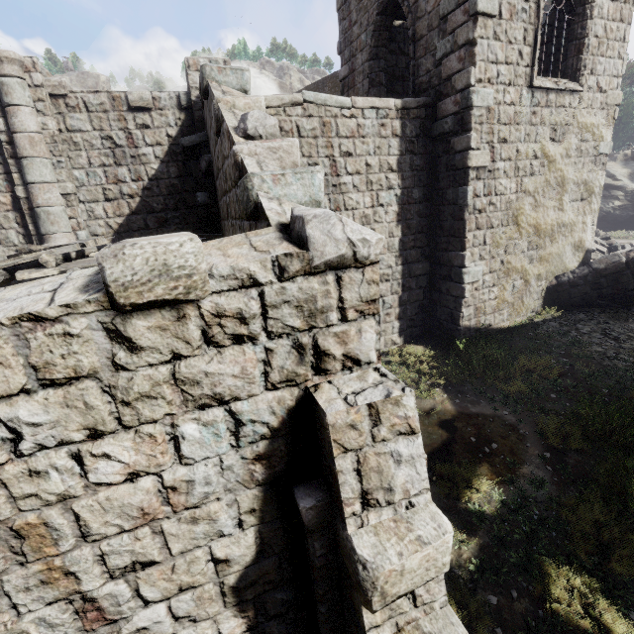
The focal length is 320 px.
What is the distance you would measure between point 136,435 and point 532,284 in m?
11.2

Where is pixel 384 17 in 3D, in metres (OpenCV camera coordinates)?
(2.00, -8.82, 9.33)

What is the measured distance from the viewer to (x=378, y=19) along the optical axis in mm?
9398

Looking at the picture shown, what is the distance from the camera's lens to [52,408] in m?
2.25

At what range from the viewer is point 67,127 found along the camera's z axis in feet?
29.5

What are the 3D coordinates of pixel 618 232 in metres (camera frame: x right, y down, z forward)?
(19.74, -5.54, 20.75)

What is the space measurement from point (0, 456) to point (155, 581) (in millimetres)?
1777

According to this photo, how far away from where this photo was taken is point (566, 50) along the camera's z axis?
8.63 metres

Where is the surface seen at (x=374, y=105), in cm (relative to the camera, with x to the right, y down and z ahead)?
(141, -514, 771)

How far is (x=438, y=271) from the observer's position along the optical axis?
941 cm

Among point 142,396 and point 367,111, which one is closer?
point 142,396

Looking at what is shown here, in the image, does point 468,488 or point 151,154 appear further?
point 151,154

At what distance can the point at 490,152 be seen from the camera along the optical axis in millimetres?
7934

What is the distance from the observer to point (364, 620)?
2574mm

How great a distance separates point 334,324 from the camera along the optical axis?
9.16ft

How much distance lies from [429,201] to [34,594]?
10.2m

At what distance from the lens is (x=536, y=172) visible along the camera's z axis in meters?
8.77

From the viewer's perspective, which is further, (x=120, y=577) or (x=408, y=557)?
(x=120, y=577)

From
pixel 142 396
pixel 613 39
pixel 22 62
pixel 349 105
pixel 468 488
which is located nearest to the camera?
pixel 142 396

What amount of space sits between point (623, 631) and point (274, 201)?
21.3 ft

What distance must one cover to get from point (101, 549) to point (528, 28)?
12.1 meters

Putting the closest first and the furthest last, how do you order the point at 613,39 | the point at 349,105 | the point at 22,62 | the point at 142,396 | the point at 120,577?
the point at 142,396 < the point at 120,577 < the point at 349,105 < the point at 22,62 < the point at 613,39

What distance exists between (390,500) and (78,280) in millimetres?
2987
